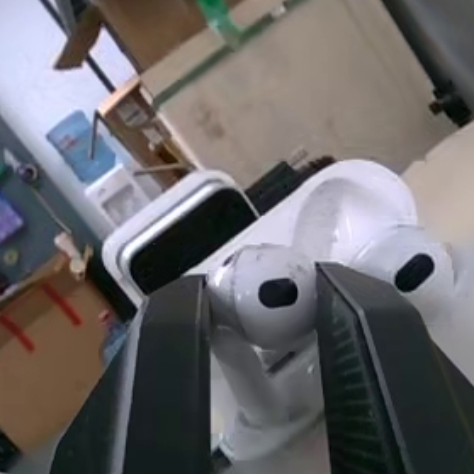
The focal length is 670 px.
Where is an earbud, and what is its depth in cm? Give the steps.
Pixel: (262, 289)
Opposite edges: (261, 245), (261, 347)
Size in the image = 347 - 245 = 102 px
Real size: about 1.5 cm
Distance = focal length * real size / size in the image = 670 * 1.5 / 102 = 9.9 cm
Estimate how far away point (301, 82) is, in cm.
107.3
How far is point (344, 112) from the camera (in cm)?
109.0
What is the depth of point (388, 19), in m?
1.071
